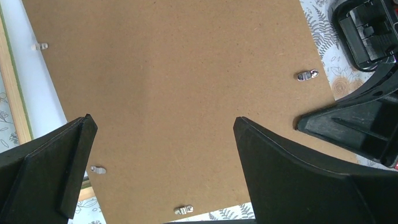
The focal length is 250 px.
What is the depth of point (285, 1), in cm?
25.9
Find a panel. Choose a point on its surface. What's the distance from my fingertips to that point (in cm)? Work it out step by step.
Where the fingertips would meet: at (163, 119), depth ≈ 14.9 cm
Panel: at (169, 50), depth ≈ 28.0 cm
Forward = object depth - fingertip depth = 28.0 - 14.9 = 13.1 cm
Right of the fingertips ≈ 0.5 cm
Down from the fingertips ≈ -6.1 cm
Total distance = √(forward² + right² + down²) = √(13.1² + 0.5² + (-6.1)²) = 14.5 cm
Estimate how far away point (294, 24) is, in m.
0.260
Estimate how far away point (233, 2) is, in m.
0.267
